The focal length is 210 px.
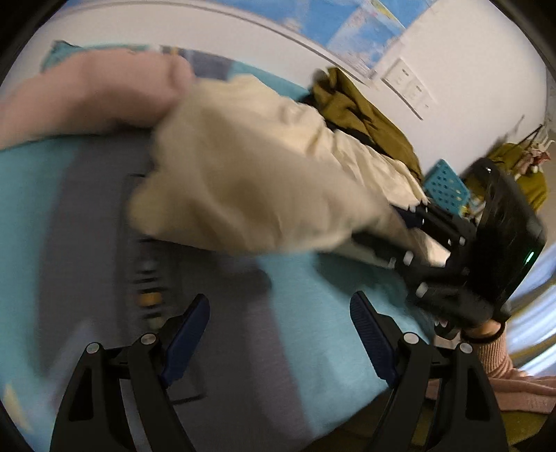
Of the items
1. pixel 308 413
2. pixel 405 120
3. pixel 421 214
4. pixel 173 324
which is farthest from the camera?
pixel 405 120

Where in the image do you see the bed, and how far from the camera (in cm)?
(312,341), 14.4 cm

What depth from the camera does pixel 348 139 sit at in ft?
1.032

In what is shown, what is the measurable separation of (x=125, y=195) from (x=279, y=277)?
0.421ft

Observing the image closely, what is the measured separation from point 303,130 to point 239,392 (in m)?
0.243

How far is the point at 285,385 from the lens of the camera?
117 mm

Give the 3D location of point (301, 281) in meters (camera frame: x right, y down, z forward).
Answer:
(0.018, 0.035, 0.167)

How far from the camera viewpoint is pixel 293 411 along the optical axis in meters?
0.108

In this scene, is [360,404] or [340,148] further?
[340,148]

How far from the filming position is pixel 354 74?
0.363 meters

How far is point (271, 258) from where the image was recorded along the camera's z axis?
16.4 centimetres

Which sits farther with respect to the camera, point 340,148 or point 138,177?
point 340,148

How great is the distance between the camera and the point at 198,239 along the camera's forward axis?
0.102 m

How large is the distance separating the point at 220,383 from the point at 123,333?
0.061 meters

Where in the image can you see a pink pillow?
(87, 97)

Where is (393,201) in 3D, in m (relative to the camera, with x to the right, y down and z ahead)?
(0.159, -0.050, 0.261)

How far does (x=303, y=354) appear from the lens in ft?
0.443

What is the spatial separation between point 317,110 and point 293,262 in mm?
349

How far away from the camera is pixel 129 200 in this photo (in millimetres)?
119
